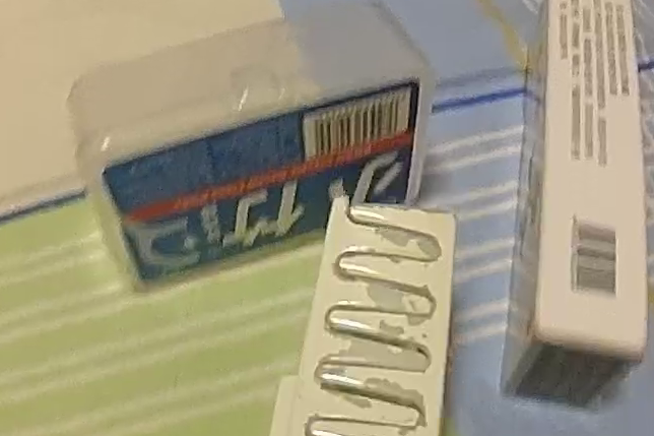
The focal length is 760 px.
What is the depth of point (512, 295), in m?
0.199
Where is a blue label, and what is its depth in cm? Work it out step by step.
Location: (239, 190)
Endpoints: (122, 225), (413, 138)
Apparent span = √((413 − 122)² + (225 − 138)²) = 304 px
Actual span ≈ 7.4 cm
Distance from the camera = focal length × actual span / apparent span = 760 × 7.4 / 304 = 18.5 cm
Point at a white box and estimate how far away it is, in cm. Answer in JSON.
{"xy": [577, 309], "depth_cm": 16.0}
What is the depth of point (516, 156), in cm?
22.5
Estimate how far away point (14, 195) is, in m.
0.210
